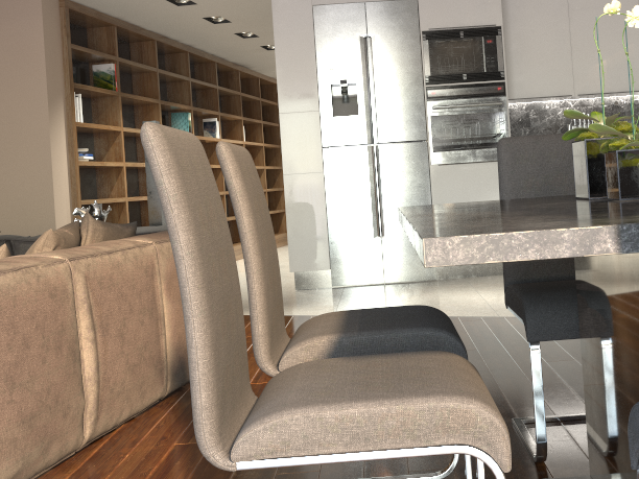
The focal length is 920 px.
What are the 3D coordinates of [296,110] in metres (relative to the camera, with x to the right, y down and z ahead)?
(-0.19, -1.07, 7.58)

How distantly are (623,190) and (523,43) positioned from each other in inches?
236

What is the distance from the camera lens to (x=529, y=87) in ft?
25.2

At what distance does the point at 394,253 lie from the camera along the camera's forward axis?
760 centimetres

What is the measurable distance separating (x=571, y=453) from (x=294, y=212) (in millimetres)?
5076

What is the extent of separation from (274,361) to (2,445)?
94cm

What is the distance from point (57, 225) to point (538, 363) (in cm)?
546

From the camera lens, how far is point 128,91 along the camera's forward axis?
30.5ft

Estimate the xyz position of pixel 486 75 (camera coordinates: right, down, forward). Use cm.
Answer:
(138, -136, 747)

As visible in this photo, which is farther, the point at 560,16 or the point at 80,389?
the point at 560,16

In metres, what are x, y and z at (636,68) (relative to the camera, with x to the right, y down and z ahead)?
(2.73, -1.47, 7.62)

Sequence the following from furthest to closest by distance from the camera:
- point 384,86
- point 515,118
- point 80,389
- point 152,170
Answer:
point 515,118 → point 384,86 → point 80,389 → point 152,170

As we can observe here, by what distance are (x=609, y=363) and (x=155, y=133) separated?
1.23 meters

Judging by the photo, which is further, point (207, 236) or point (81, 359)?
point (81, 359)

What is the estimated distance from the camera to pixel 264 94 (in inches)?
545

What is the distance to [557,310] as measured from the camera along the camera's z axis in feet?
8.43

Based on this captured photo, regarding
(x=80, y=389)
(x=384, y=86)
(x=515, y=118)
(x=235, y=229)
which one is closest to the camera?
(x=80, y=389)

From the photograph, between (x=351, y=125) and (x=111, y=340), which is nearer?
(x=111, y=340)

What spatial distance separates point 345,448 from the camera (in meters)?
1.49

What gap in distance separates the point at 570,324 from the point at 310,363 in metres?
1.00

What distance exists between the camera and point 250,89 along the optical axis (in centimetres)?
1293

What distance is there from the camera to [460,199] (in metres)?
7.54

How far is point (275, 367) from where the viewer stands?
2217 millimetres
